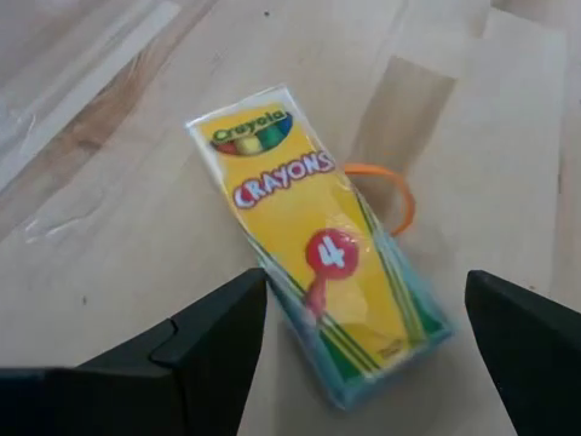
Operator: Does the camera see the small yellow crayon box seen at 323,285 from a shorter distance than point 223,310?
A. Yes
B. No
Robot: B
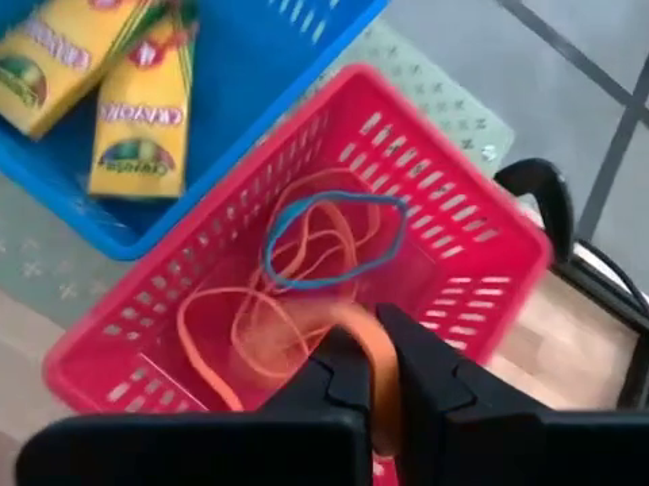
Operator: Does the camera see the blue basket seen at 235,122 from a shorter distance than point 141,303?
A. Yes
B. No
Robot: B
